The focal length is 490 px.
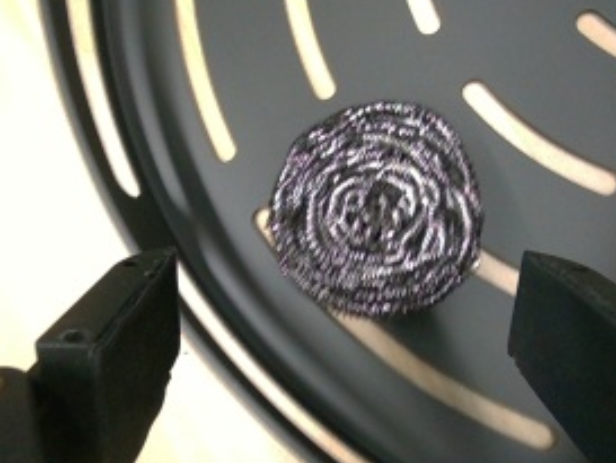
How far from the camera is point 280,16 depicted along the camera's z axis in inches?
6.84

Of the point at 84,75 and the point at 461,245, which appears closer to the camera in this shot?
the point at 461,245

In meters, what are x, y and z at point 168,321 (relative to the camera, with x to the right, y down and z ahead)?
(-0.026, 0.017, 0.089)

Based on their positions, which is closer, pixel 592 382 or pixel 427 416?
pixel 592 382

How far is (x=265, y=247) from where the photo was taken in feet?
0.551

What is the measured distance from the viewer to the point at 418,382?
0.159m

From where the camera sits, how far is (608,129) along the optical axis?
0.157 metres

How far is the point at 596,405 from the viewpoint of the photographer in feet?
0.238

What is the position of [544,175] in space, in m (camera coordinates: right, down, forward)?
(0.076, -0.018, 0.158)

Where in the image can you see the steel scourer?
[375, 222]

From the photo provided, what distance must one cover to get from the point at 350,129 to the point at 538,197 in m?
0.068

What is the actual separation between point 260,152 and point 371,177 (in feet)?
0.174

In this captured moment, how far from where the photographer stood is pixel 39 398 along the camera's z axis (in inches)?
2.54

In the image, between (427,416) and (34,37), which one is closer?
(427,416)

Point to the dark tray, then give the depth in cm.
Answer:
[610,116], 15.7 cm

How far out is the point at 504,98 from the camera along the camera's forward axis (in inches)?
6.37

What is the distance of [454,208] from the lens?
0.424ft
